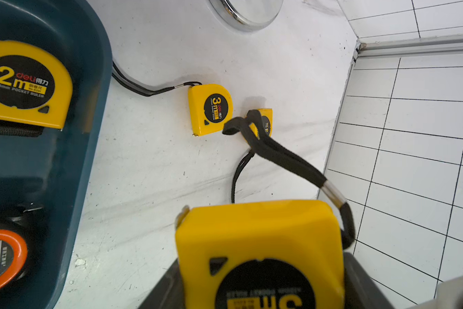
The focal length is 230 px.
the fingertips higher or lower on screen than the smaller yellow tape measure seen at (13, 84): lower
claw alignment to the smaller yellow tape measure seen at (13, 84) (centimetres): 17.0 left, 4.3 up
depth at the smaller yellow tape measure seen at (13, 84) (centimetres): 16.1
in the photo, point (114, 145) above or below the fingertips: above
